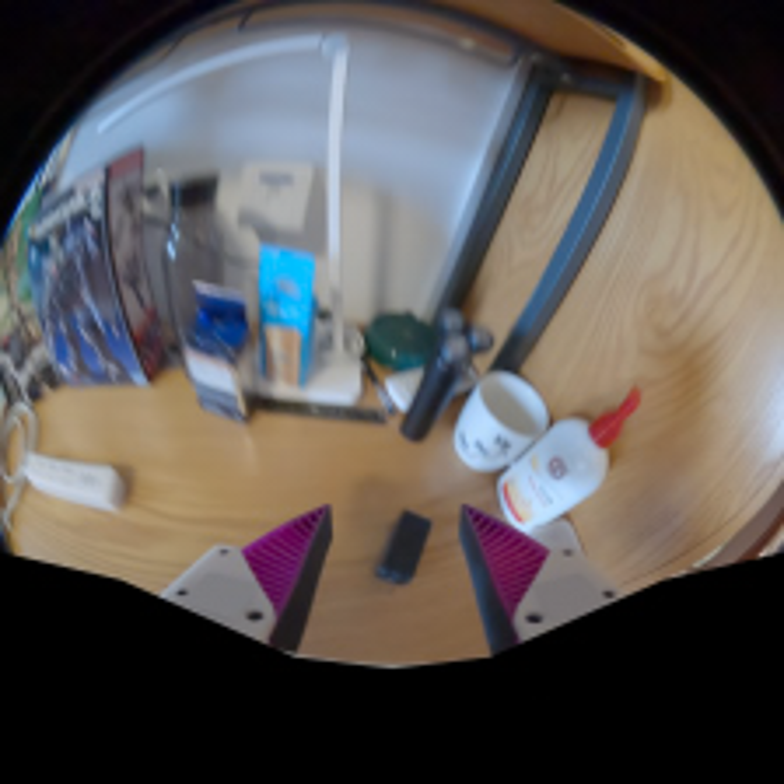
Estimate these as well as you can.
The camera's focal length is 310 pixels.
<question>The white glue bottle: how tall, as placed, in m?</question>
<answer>0.168 m.</answer>
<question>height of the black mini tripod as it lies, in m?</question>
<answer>0.161 m.</answer>
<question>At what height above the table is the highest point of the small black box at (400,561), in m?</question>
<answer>0.041 m.</answer>
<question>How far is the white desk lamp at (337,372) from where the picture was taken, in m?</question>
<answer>0.380 m.</answer>
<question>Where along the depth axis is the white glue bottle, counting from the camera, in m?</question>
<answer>0.249 m.</answer>
